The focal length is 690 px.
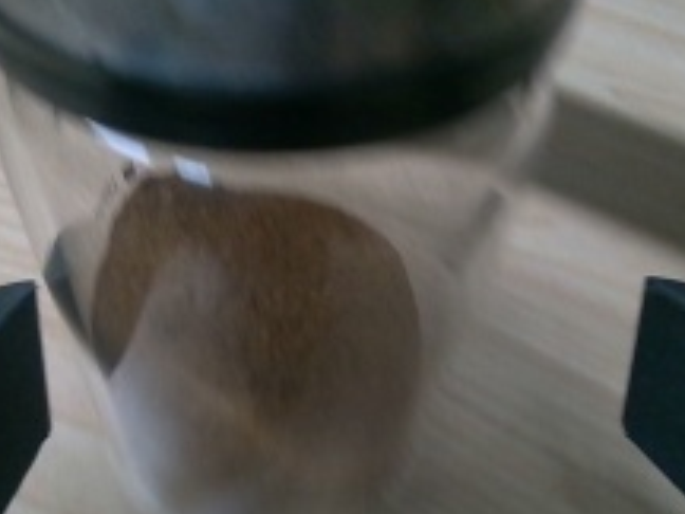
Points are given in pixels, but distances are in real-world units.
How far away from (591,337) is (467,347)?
24 millimetres

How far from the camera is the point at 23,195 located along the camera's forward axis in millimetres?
139

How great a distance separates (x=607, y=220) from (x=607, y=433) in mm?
53

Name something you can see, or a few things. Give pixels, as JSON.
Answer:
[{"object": "jar", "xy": [261, 312]}]

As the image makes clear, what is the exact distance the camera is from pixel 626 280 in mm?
144

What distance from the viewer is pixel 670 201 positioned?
0.16 meters

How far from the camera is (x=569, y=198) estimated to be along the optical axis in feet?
0.52

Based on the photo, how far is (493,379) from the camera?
124 mm

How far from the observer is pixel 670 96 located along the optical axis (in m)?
0.19

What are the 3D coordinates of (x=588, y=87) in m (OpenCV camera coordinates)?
(0.064, -0.045, 0.189)

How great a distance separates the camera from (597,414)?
0.12m

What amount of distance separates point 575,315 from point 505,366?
20mm

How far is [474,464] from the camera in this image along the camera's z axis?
0.372 feet

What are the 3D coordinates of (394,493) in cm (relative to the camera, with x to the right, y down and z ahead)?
(0.8, 3.7, 10.9)
